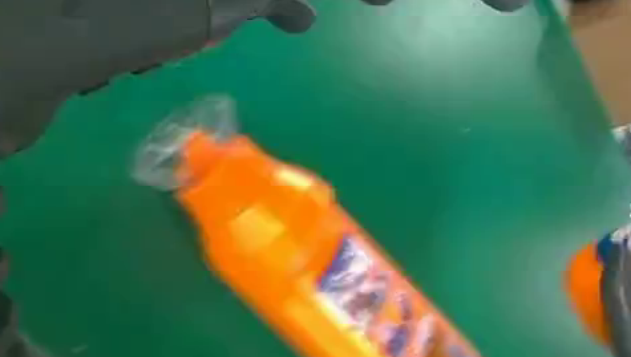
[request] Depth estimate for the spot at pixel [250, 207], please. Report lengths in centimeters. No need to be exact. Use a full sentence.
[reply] The spot at pixel [250, 207] lies at roughly 31 cm from the camera.
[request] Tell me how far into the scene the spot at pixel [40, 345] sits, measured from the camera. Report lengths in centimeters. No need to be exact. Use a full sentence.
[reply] The distance from the camera to the spot at pixel [40, 345] is 28 cm.
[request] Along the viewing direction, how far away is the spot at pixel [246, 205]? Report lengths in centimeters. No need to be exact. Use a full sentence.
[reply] The distance from the camera to the spot at pixel [246, 205] is 30 cm.
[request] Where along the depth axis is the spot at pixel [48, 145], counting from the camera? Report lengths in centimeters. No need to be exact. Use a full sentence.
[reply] Measured from the camera, the spot at pixel [48, 145] is 30 cm away.
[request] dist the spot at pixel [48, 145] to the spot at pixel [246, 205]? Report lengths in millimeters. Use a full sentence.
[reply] distance from the spot at pixel [48, 145] to the spot at pixel [246, 205] is roughly 98 mm
